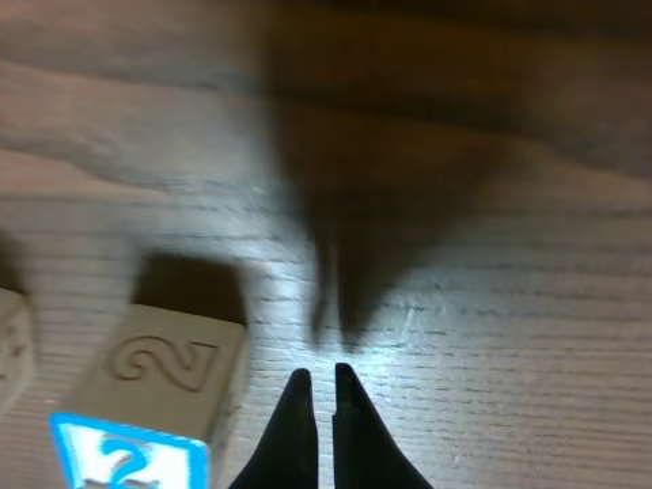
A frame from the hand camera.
Prompt: Out of point (568, 178) and point (605, 465), which is closer in?
Response: point (568, 178)

Prompt: Does point (261, 55) fall at a range of less than 6 in from the camera? (Y/N)
Response: Y

Prompt: Depth comparison between point (364, 352) and point (292, 433): which is farther?
Response: point (364, 352)

Prompt: Is point (23, 35) nearer the camera than point (242, 318), or is it the reverse?
Response: point (23, 35)

Prompt: What is the direct line distance between point (23, 35) and point (242, 318)?
Response: 2.6 in

Prompt: How long would a straight line from point (292, 433) to point (605, 465) be?
Response: 3.6 in

